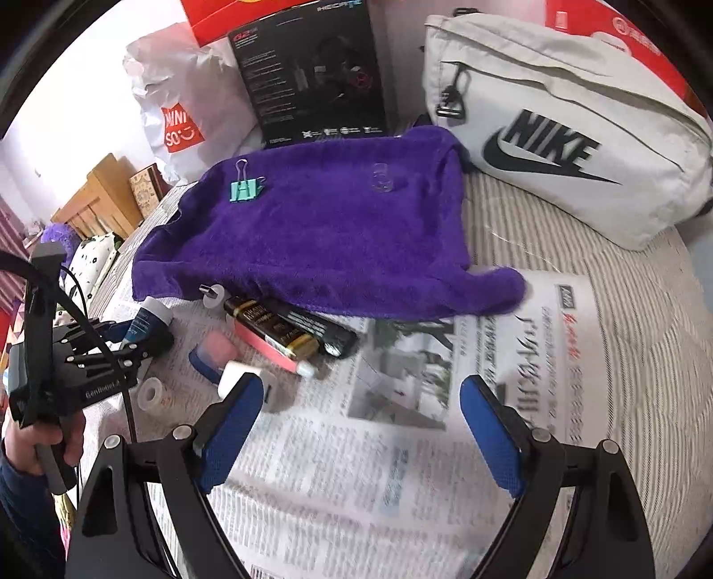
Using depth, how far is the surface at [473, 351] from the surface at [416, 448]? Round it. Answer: I'd say 7 cm.
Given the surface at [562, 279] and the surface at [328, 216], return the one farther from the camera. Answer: Probably the surface at [328, 216].
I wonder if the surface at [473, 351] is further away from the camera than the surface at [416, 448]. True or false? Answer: true
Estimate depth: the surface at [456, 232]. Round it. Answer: It's 18 cm away.
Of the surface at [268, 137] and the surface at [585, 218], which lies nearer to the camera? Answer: That's the surface at [585, 218].
